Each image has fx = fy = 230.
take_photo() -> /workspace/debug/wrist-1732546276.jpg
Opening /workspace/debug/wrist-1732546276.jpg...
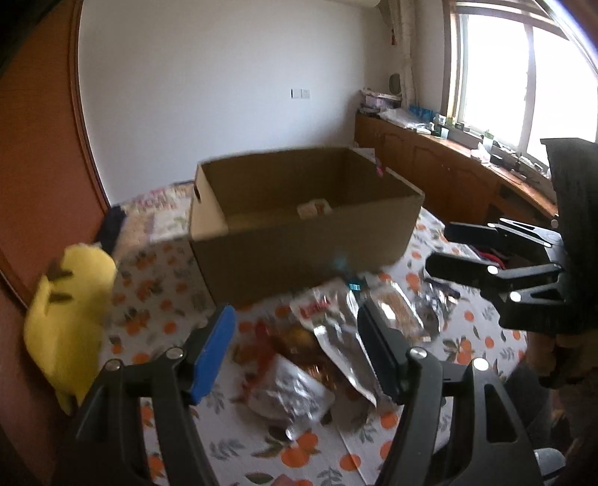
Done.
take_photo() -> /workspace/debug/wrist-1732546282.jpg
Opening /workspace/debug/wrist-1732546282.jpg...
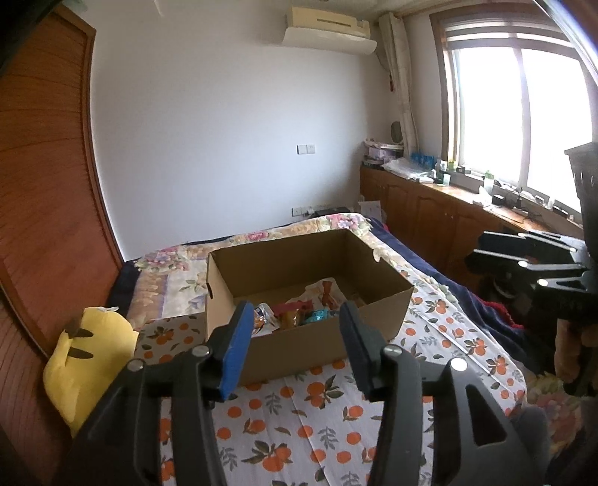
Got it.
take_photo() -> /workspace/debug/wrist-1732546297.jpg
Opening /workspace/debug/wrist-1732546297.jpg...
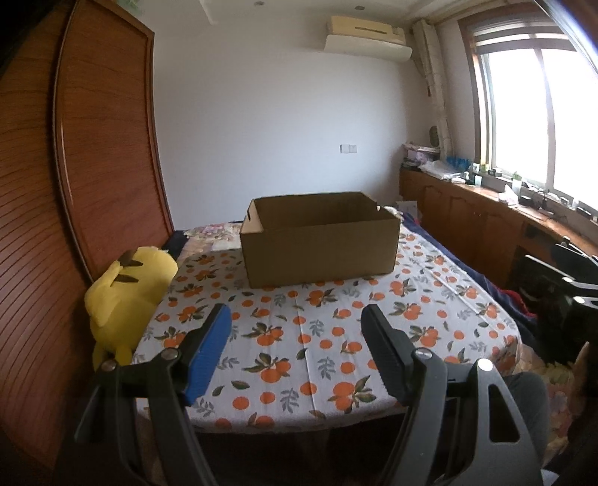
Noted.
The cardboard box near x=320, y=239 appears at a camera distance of 40.7 cm.
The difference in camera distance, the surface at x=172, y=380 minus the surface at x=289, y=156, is -197.6 cm.
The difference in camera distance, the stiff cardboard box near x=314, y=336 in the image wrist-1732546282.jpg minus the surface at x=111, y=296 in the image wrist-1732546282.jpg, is -46.0 cm.
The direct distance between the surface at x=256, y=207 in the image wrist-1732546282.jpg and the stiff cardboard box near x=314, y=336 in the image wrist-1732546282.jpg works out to 189.7 cm.
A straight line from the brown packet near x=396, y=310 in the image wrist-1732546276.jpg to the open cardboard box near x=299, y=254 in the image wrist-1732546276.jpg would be 14.1 cm long.
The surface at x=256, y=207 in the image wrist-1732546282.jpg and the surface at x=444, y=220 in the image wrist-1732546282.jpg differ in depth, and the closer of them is the surface at x=444, y=220 in the image wrist-1732546282.jpg.
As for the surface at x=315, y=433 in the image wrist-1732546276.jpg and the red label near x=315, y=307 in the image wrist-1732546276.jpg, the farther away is the red label near x=315, y=307 in the image wrist-1732546276.jpg.
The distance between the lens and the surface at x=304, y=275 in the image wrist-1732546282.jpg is 52.2 cm.
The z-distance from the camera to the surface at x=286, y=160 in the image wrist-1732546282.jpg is 195.6 cm.
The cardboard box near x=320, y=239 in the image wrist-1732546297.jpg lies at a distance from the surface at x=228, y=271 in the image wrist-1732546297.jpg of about 23.2 cm.
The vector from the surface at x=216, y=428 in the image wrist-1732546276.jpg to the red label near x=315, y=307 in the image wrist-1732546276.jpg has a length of 17.5 cm.
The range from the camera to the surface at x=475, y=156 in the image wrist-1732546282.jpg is 136.1 cm.
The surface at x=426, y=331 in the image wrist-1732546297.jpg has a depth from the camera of 30.9 cm.
